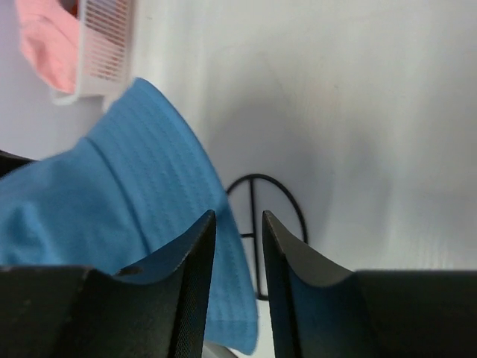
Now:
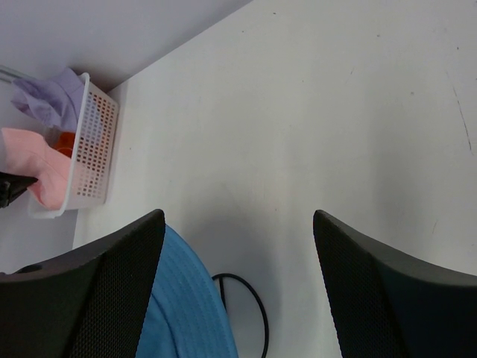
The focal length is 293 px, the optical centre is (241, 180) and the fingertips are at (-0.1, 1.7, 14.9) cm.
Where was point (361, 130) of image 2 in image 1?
out of view
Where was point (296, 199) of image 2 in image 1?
[368, 69]
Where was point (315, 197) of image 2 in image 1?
[404, 65]
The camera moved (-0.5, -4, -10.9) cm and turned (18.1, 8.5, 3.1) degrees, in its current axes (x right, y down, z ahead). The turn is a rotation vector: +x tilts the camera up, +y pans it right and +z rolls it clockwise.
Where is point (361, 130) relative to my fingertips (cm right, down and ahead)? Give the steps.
Match in image 1: out of view, so can't triangulate
Estimated depth ≈ 34.4 cm
Right of the camera = (x − centre x) × depth / focal length = (361 − 241) × 34.4 / 293 = 14.1 cm
Down from the camera = (y − centre y) × depth / focal length = (130 − 180) × 34.4 / 293 = -5.9 cm
Offset = (right, down, depth) − fingertips = (14.1, -5.9, 34.4) − (-0.1, 1.7, 14.9) = (14.2, -7.6, 19.5) cm
Would closing now pinch that exact spot? no
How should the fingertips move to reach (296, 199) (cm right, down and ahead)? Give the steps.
Match in image 1: (368, 69)
Lens distortion: small
Without the rotation = (368, 69) rotated by (-18.1, -8.5, -3.1) degrees = (310, 165)
Disparity in y = 165 − 199 = -34 px
Pixels from centre = 165 − 180 = -15 px
Depth = (focal length × move down − pixels from centre × move ahead) / disparity = (293 × (-4) − (-15) × (-10.9)) / (-34) = (-1172 − 163.5) / (-34) = -1335.5 / (-34) = 39.3 cm
Right of the camera = (x − centre x) × depth / focal length = (296 − 241) × 39.3 / 293 = 7.4 cm
Down from the camera = (y − centre y) × depth / focal length = (199 − 180) × 39.3 / 293 = 2.5 cm
Offset = (right, down, depth) − fingertips = (7.4, 2.5, 39.3) − (-0.1, 1.7, 14.9) = (7.5, 0.8, 24.4) cm
Would closing now pinch that exact spot? no
